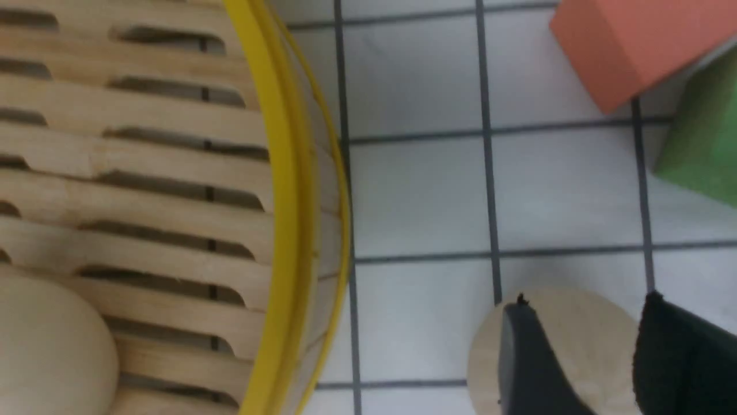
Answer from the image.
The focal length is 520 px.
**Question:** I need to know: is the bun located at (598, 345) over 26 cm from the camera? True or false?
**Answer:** False.

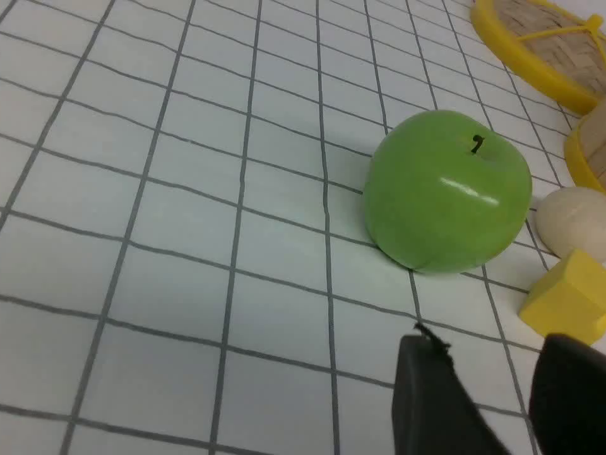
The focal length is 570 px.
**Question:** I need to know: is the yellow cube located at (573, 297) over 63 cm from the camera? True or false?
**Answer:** False.

